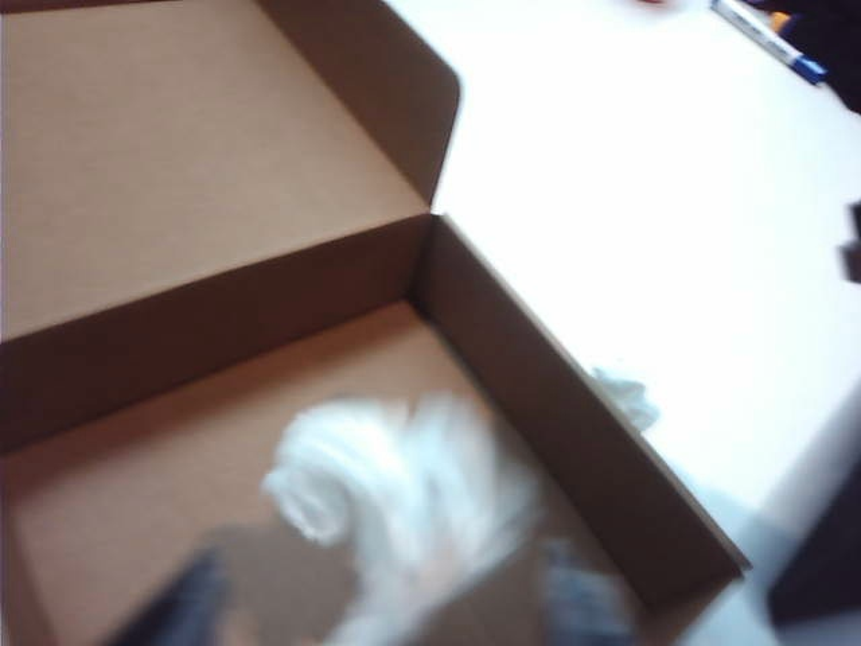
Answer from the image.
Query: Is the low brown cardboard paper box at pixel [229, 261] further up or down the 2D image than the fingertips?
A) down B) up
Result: B) up
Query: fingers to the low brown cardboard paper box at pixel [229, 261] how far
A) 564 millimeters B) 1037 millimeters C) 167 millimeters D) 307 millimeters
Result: C) 167 millimeters
